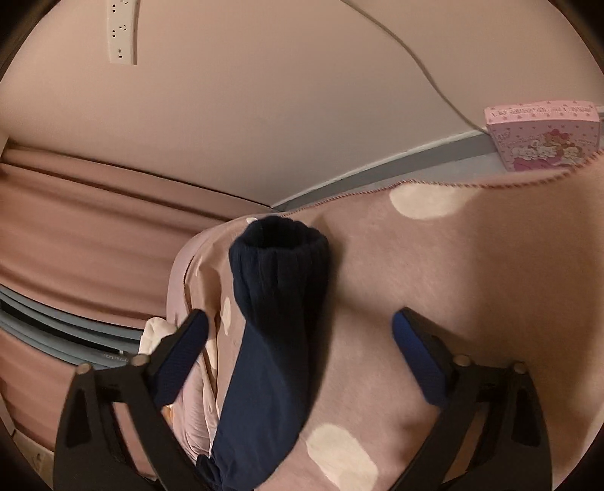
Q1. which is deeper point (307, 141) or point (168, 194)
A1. Point (168, 194), by depth.

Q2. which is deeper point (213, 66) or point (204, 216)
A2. Point (204, 216), by depth.

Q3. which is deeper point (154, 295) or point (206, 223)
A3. Point (206, 223), by depth.

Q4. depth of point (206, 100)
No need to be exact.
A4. Its depth is about 48 centimeters.

